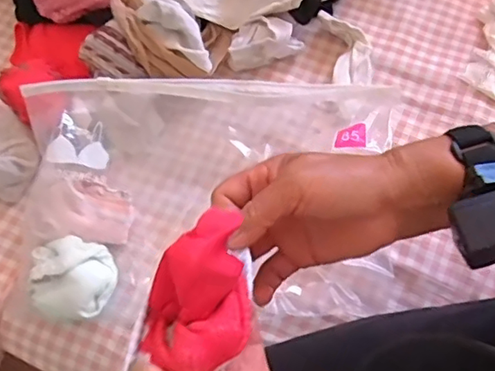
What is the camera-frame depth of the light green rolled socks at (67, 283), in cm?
49.3
